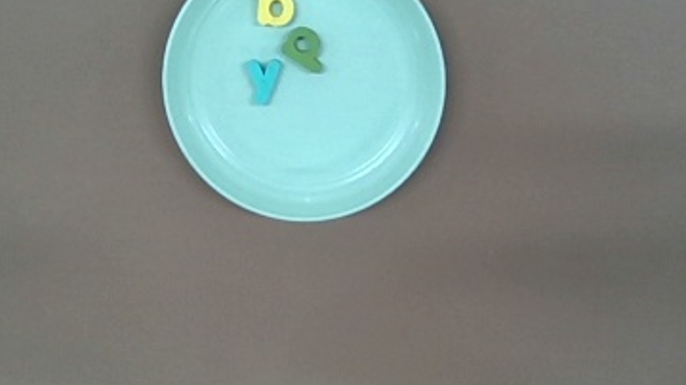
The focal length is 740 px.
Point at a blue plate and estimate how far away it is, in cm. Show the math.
Position in the image: (300, 122)
Endpoints: (162, 81), (444, 81)
Size in the image = 444 - 162 = 282 px
Physical size: about 19.9 cm
Distance from the camera = focal length * physical size / size in the image = 740 * 19.9 / 282 = 52.2 cm
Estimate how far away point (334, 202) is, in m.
0.554
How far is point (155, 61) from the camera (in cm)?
54.1
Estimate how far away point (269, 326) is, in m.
0.602
